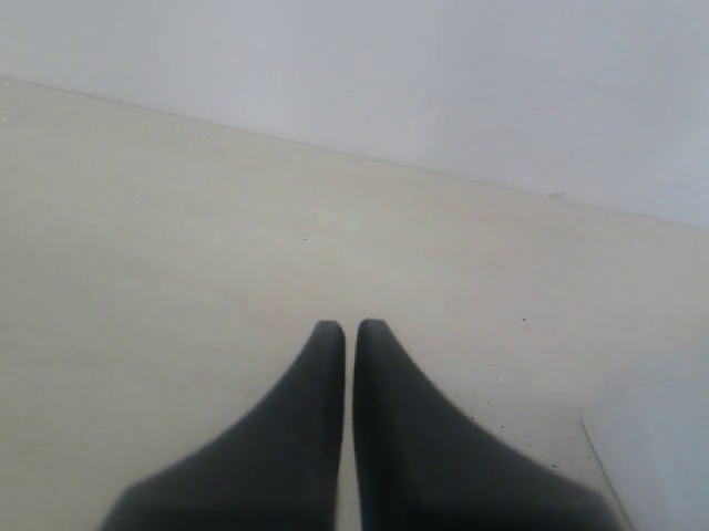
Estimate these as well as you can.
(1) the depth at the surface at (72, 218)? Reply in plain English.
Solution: I'd say 45.7 cm.
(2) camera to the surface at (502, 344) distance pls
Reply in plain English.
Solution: Its depth is about 44.3 cm.
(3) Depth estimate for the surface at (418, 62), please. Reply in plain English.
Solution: That's 63.2 cm.
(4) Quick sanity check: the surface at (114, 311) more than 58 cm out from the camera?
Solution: Nope
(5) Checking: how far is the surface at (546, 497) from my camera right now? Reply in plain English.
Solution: I'd say 5.5 cm.
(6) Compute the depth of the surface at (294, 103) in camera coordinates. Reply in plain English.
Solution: Roughly 66.4 cm.
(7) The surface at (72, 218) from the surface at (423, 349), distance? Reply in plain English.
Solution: Just about 30.7 cm.
